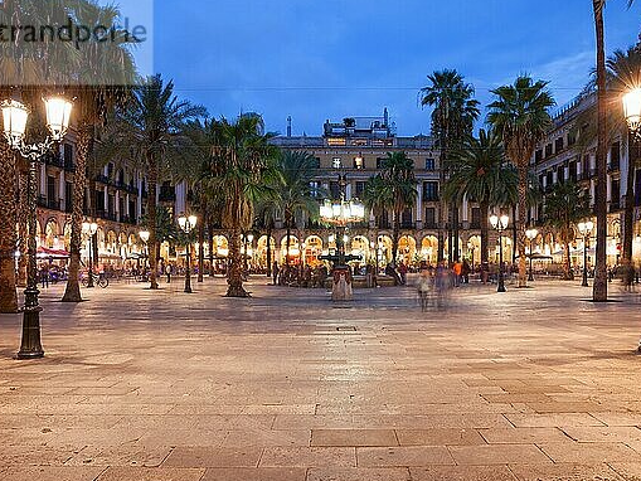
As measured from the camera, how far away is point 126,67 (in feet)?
78.9

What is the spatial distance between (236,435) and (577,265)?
6352 centimetres

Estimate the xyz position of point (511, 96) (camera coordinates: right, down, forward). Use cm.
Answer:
(1012, -762, 3547)

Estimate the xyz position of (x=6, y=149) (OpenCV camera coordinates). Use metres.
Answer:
(-8.64, -2.52, 18.93)

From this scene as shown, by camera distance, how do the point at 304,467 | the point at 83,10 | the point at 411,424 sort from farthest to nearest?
the point at 83,10, the point at 411,424, the point at 304,467

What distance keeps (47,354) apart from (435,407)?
267 inches

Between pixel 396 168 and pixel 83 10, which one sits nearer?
pixel 83 10

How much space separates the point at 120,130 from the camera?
3543 cm

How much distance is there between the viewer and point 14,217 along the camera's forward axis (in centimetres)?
1907

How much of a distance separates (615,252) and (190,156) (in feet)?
122

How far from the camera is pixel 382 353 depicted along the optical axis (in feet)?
36.0

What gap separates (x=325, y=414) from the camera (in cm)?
677

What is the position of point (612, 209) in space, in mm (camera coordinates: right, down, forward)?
(24852, -2625, 56777)

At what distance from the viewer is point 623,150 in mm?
40977

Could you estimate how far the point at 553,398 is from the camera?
7.33 meters

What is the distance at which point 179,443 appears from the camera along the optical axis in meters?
5.81

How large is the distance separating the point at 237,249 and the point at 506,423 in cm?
2225

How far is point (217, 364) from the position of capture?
32.4 feet

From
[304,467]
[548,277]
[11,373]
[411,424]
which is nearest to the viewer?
[304,467]

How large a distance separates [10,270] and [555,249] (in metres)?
58.1

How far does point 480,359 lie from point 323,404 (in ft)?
12.6

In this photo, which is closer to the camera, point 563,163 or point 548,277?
point 548,277

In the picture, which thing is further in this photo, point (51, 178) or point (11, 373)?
point (51, 178)
